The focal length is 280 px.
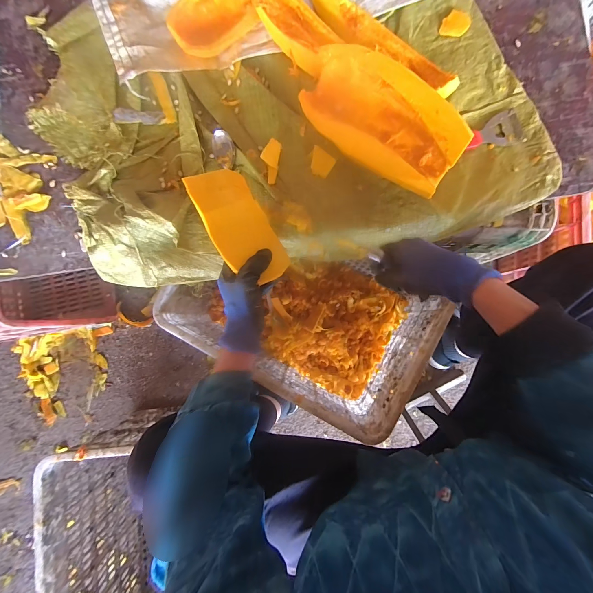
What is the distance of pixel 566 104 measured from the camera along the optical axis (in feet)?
1.619

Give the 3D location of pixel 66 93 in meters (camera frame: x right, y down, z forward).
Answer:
(-0.403, -0.356, 0.492)

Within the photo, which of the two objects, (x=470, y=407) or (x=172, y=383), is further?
(x=172, y=383)

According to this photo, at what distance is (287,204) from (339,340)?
0.387 metres

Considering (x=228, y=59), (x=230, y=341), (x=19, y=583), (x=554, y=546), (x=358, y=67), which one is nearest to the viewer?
(x=554, y=546)

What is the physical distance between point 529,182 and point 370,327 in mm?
460

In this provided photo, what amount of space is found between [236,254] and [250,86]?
0.335 meters

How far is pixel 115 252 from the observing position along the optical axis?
0.475 metres

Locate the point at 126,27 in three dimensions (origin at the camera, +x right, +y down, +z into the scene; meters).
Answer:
(-0.302, -0.477, 0.499)

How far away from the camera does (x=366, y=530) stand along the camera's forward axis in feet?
0.875

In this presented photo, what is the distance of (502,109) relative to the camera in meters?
0.494

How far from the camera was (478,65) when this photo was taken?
1.625 feet

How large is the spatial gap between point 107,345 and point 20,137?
58.9 cm

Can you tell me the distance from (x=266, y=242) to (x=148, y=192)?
255 millimetres

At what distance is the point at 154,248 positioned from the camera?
499mm

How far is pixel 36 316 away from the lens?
3.095 feet

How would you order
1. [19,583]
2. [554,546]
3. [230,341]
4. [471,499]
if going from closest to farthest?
[554,546], [471,499], [230,341], [19,583]

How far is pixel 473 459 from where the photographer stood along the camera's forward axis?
11.37 inches

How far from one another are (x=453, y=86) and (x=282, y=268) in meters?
0.411

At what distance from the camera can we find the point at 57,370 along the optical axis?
908mm

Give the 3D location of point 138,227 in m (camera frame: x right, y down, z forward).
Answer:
(-0.263, -0.114, 0.466)

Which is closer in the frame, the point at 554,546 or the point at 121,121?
the point at 554,546

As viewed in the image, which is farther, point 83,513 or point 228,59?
point 83,513
